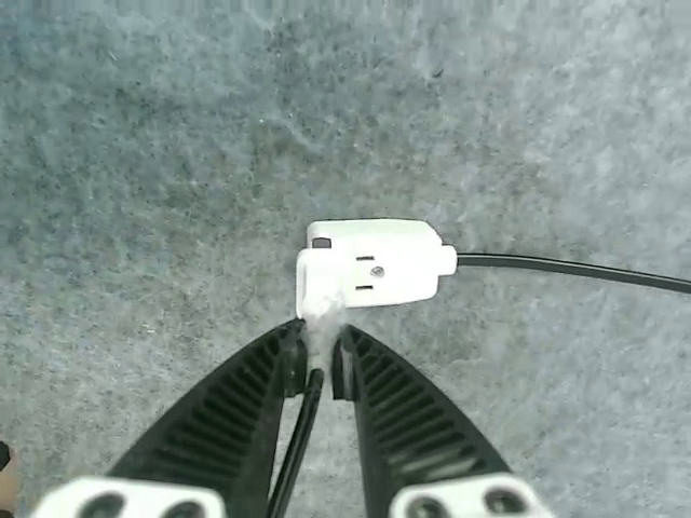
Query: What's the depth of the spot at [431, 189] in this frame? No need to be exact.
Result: 188 mm
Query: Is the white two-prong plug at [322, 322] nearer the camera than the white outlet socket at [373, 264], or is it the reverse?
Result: The white two-prong plug
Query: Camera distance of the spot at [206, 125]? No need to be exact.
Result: 174 mm
